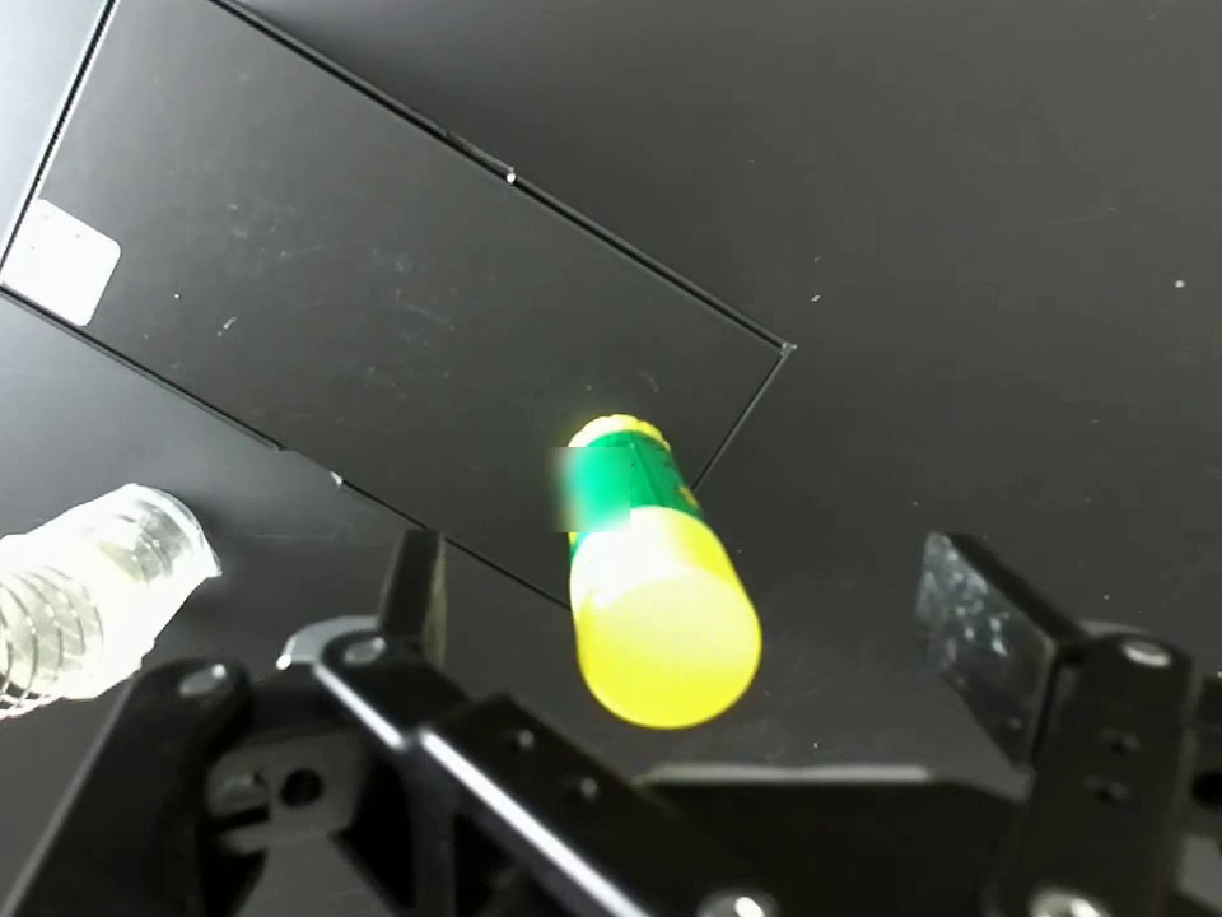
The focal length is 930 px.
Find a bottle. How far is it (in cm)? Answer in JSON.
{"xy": [82, 583], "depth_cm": 29.0}
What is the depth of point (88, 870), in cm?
8.1
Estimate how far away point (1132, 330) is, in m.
0.322
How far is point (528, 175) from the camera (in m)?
0.317
